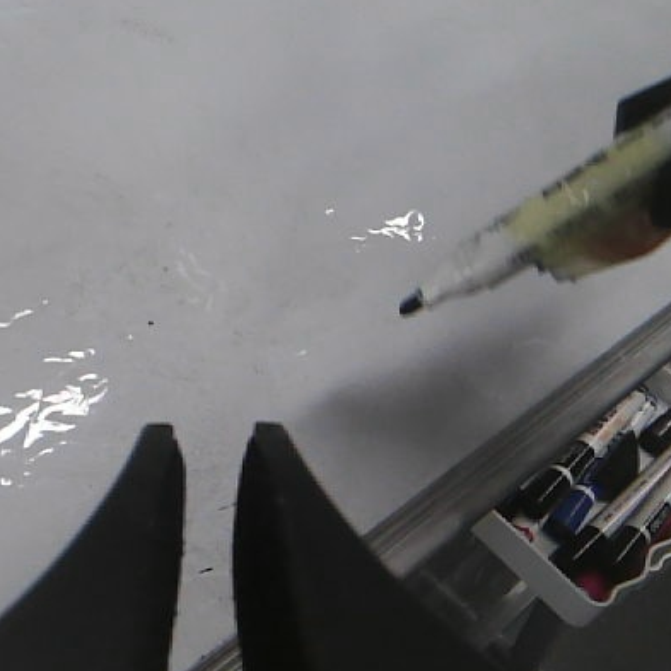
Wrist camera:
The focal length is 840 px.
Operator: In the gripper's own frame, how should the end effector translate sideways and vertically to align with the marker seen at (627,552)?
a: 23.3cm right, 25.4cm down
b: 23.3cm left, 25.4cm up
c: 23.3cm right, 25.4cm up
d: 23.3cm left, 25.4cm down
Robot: a
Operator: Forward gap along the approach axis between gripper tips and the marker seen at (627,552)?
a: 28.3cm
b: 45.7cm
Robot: a
